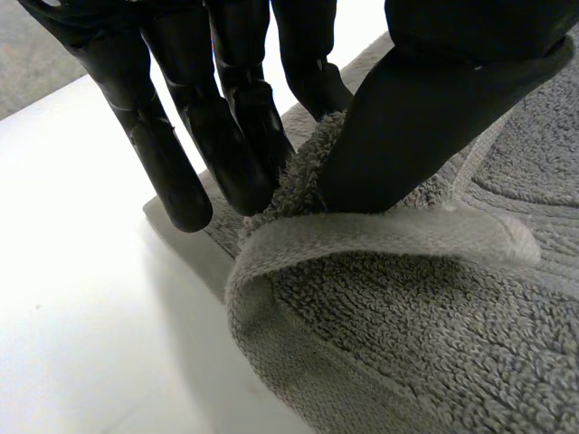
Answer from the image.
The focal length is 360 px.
less depth (pixel 61,166 vs pixel 21,394): pixel 21,394
pixel 117,156 depth estimate: 29.4 cm
distance camera to pixel 156,242: 20.1 cm
depth to pixel 50,381: 15.6 cm
pixel 115,300 / pixel 21,394 distance: 5.3 cm
